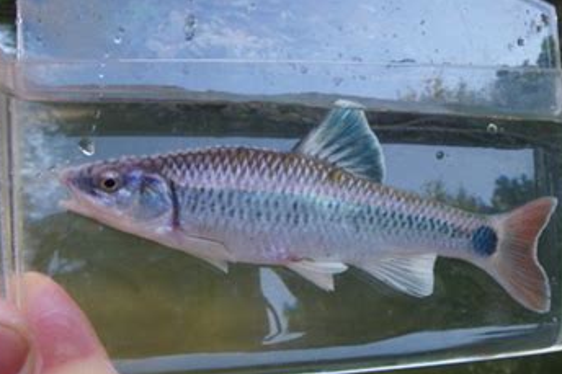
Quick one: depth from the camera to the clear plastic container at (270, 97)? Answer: I'd estimate 22.0 centimetres.
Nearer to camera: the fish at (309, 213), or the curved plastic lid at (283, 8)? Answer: That's the fish.
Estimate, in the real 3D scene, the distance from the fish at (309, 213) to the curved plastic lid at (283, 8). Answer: approx 6.1 centimetres
